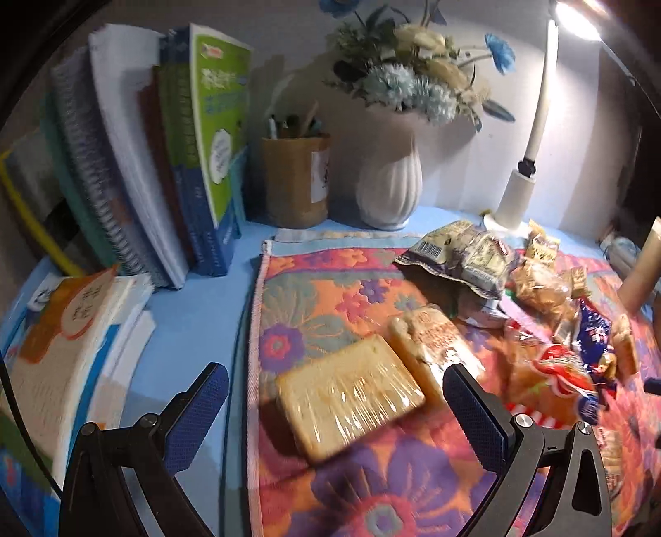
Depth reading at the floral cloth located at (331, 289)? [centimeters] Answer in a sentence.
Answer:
The z-distance from the camera to the floral cloth located at (331, 289) is 23.9 centimetres.
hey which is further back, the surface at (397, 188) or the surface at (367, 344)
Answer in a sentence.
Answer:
Of the surface at (397, 188) and the surface at (367, 344), the one with the larger depth is the surface at (397, 188).
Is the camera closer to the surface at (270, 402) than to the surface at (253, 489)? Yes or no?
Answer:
no
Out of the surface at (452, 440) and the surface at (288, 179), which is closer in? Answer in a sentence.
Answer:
Of the surface at (288, 179) and the surface at (452, 440), the one nearer the lens is the surface at (452, 440).
